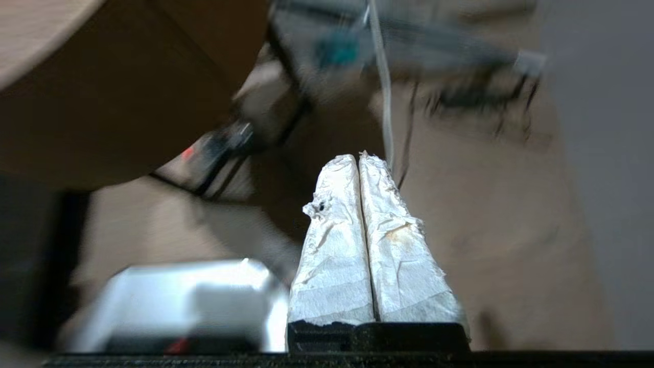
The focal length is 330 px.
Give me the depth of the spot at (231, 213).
Somewhere near 31.4 inches.
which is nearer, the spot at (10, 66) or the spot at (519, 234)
The spot at (10, 66) is nearer.
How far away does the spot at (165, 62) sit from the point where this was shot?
10.5 inches from the camera.
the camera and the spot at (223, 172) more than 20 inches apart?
yep
